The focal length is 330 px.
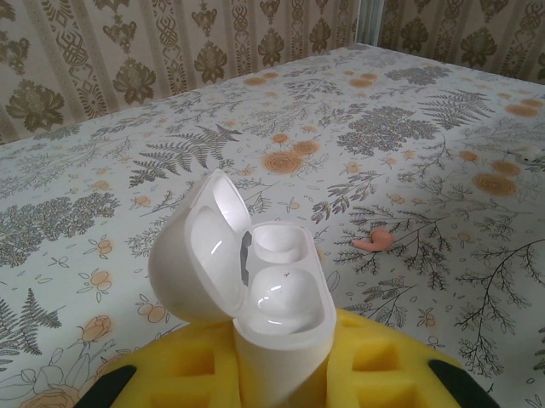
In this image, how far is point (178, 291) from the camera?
6.1 centimetres

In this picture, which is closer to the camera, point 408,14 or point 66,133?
point 66,133

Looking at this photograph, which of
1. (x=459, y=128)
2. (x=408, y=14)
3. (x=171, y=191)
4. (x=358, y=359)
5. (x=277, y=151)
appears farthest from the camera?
(x=408, y=14)

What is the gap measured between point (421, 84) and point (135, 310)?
547mm

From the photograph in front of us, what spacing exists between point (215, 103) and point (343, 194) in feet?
0.925

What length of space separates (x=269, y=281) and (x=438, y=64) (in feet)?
2.311

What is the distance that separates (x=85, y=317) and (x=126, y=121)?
0.316 metres

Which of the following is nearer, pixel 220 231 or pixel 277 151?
pixel 220 231

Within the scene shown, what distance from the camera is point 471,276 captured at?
9.71 inches

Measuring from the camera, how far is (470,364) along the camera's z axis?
19.7 centimetres

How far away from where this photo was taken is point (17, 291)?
244mm

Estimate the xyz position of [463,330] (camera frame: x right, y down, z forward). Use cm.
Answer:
(12.2, 8.2, 21.4)

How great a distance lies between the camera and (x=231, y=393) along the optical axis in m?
0.055

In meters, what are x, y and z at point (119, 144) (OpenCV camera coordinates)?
(-0.195, -0.075, 0.413)

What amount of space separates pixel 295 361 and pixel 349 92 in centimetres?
53.1

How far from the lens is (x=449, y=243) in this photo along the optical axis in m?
0.273

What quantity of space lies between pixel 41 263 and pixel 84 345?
0.095 m

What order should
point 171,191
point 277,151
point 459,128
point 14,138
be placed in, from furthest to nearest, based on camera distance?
point 14,138
point 459,128
point 277,151
point 171,191

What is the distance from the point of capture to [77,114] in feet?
1.623

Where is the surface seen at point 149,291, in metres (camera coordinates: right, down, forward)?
(-0.092, 0.064, 0.242)

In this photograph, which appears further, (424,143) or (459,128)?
(459,128)

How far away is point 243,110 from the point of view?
0.485m

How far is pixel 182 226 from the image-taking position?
0.064 m
